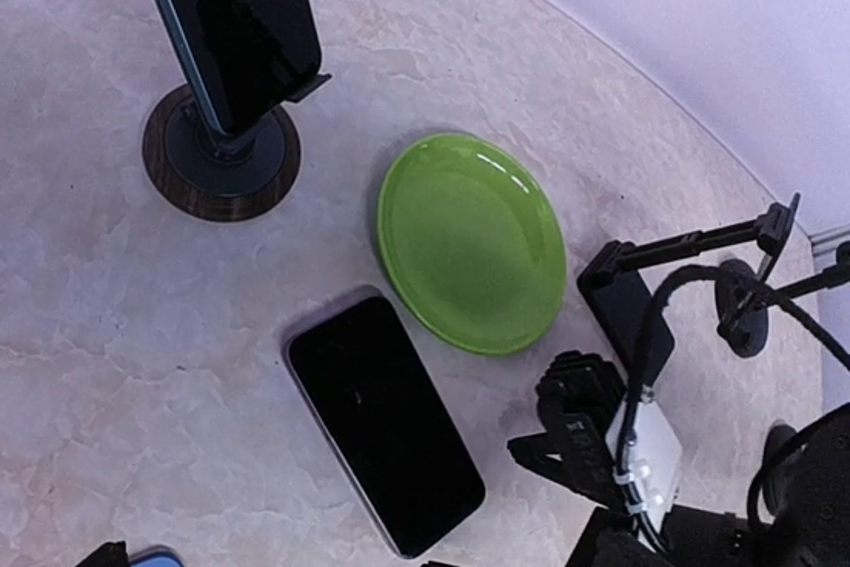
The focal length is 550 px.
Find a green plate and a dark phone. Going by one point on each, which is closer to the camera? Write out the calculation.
Green plate: at (470, 244), depth ≈ 35.4 cm
Dark phone: at (234, 28), depth ≈ 20.3 cm
Depths: 20.3 < 35.4
Closer: dark phone
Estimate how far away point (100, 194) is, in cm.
27.0
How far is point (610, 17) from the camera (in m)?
0.511
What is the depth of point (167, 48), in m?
0.303
